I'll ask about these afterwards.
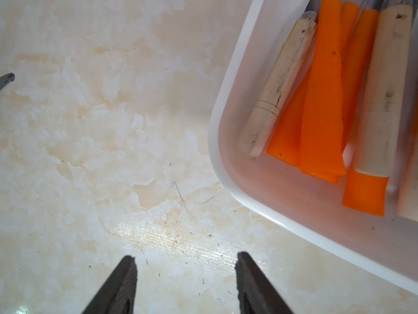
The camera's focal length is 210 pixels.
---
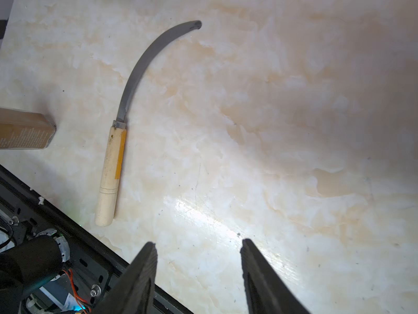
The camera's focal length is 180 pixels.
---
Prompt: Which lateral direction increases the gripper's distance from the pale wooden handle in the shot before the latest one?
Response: Left

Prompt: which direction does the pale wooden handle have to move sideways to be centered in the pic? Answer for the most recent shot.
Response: Right

